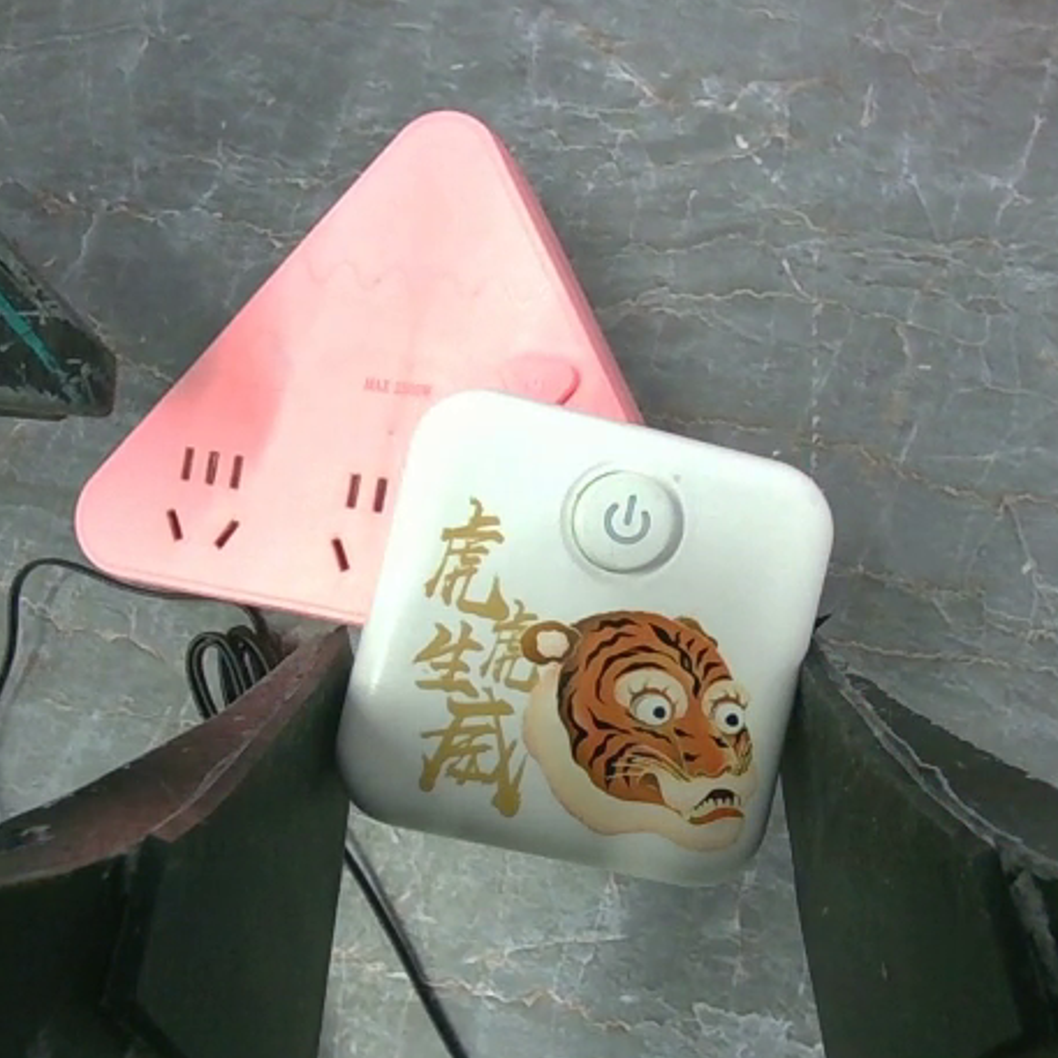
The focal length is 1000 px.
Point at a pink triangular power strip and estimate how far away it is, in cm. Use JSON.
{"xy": [420, 304], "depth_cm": 21.9}
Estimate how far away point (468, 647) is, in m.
0.121
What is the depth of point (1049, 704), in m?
0.216
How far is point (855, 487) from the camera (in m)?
0.235
